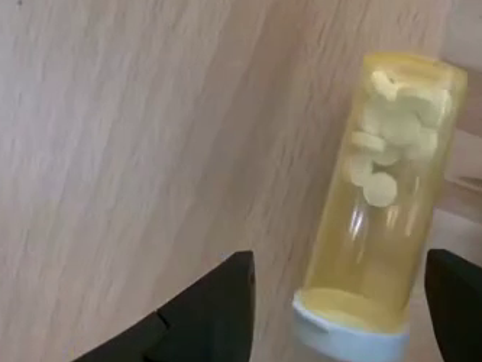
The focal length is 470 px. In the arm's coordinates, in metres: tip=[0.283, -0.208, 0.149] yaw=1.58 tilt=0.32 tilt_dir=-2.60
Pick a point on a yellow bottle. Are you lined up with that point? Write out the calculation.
Yellow bottle: at (382, 203)
Going straight down, the gripper lands at: (348, 267)
Error right in the image ≈ 0.007 m
Error up in the image ≈ 0.016 m
Image right, in the arm's axes = (cos(yaw), sin(yaw)) = (cos(1.58), sin(1.58)) = (-0.009, 1.000)
Image up, in the arm's axes = (-sin(yaw), cos(yaw)) = (-1.000, -0.009)
Move = error right * image right + error up * image up = 0.007 * (-0.009, 1.000) + 0.016 * (-1.000, -0.009) = (-0.016, 0.007) m
Target = tip + move = (0.283, -0.208) + (-0.016, 0.007) = (0.267, -0.201) m
Length of the move = sqrt((-0.016)^2 + 0.007^2) = 0.017 m
Lined up (within 0.02 m)? 0.017 < 0.02, so yes
